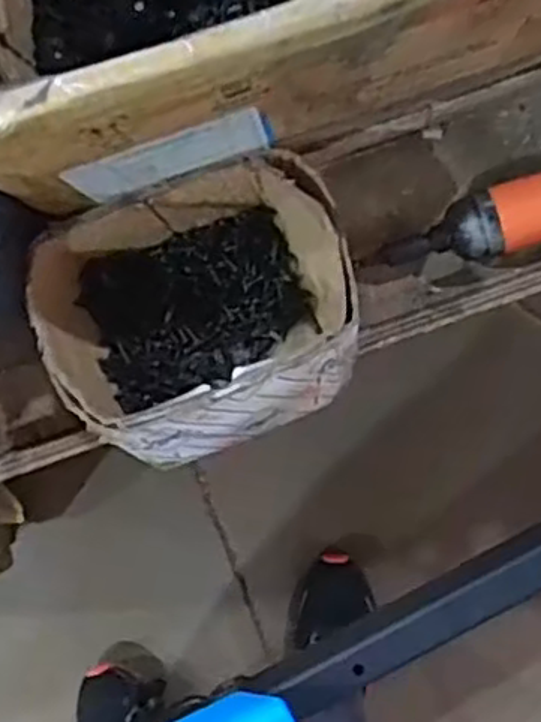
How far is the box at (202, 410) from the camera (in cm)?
53.2
